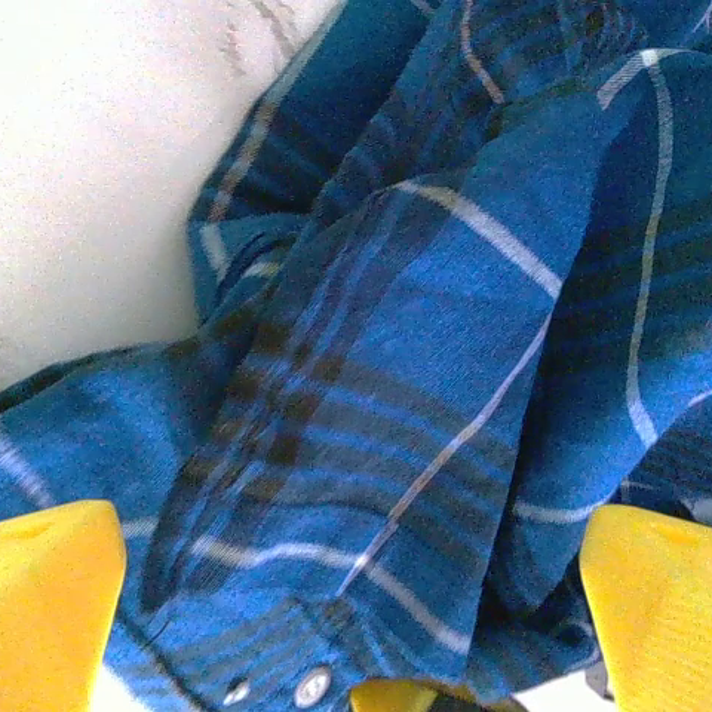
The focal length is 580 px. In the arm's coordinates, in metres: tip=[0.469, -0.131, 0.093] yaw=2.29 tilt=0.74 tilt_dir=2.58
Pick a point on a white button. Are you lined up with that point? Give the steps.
White button: at (313, 686)
Where the gripper would land if lowered vertically: (244, 457)
Offset right in the image ~ 0.023 m
Offset up in the image ~ -0.087 m
Image right, in the arm's axes = (cos(yaw), sin(yaw)) = (cos(2.29), sin(2.29)) = (-0.659, 0.752)
Image up, in the arm's axes = (-sin(yaw), cos(yaw)) = (-0.752, -0.659)
Move = offset right * image right + offset up * image up = 0.023 * (-0.659, 0.752) + (-0.087) * (-0.752, -0.659) = (0.050, 0.075) m
Target = tip + move = (0.469, -0.131) + (0.050, 0.075) = (0.519, -0.056) m
Distance to move = sqrt(0.050**2 + 0.075**2) = 0.090 m
Lined up (within 0.02 m)? 0.090 >= 0.02, so no
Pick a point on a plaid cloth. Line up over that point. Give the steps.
Plaid cloth: at (521, 144)
Where the gripper would land if lowered vertically: (244, 457)
Offset right in the image ~ 0.049 m
Offset up in the image ~ 0.062 m
Image right, in the arm's axes = (cos(yaw), sin(yaw)) = (cos(2.29), sin(2.29)) = (-0.659, 0.752)
Image up, in the arm's axes = (-sin(yaw), cos(yaw)) = (-0.752, -0.659)
Move = offset right * image right + offset up * image up = 0.049 * (-0.659, 0.752) + 0.062 * (-0.752, -0.659) = (-0.079, -0.004) m
Target = tip + move = (0.469, -0.131) + (-0.079, -0.004) = (0.390, -0.135) m
Distance to move = sqrt((-0.079)**2 + (-0.004)**2) = 0.079 m
Lined up to begin with (within 0.02 m)? 0.079 >= 0.02, so no
